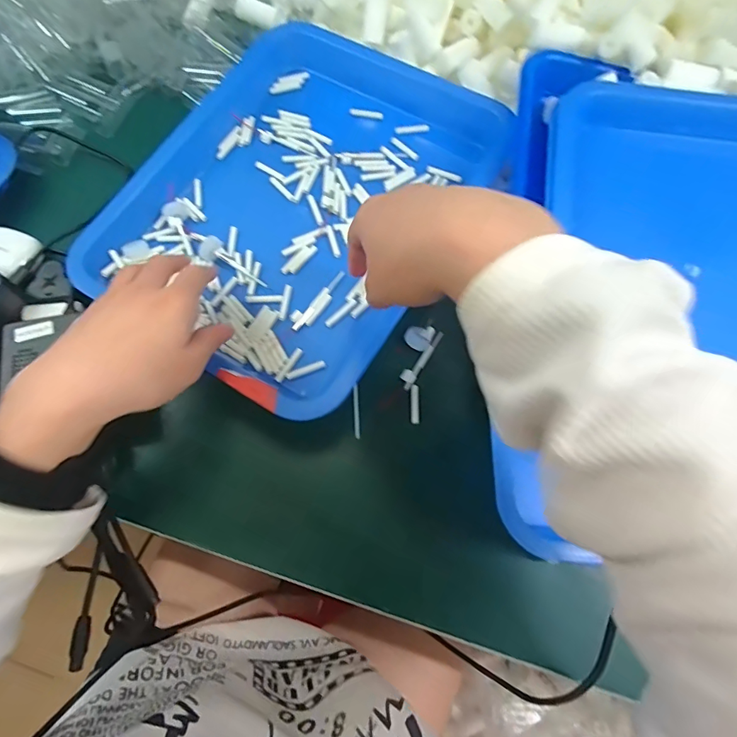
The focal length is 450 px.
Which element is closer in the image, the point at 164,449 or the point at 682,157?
the point at 164,449

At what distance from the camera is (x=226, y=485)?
356 millimetres

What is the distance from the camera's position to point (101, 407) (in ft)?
0.694

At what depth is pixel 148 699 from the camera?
14.79 inches

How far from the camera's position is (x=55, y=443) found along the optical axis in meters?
0.201

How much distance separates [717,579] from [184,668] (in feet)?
1.431

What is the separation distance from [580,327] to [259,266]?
286 millimetres

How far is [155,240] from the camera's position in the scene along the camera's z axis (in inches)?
15.20

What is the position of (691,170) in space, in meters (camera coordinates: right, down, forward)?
(0.258, -0.160, 0.383)

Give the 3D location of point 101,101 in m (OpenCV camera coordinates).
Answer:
(-0.262, -0.261, 0.426)

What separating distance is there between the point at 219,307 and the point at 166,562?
0.312m

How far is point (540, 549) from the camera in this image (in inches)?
10.96

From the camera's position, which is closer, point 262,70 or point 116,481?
point 116,481

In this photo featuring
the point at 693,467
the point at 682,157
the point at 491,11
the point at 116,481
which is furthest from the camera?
the point at 491,11

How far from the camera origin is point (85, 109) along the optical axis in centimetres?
42.4

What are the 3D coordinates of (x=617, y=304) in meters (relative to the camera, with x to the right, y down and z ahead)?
(0.076, -0.020, 0.145)

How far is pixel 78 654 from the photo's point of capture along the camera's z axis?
0.295 metres

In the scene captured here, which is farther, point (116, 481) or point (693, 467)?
point (116, 481)

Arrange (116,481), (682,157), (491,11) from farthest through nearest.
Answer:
(491,11) → (682,157) → (116,481)

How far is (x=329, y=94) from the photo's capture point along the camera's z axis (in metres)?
0.443

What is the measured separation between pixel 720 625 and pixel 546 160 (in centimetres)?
31.5

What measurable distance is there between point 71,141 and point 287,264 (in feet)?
0.848

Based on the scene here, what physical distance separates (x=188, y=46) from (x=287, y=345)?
1.093 feet
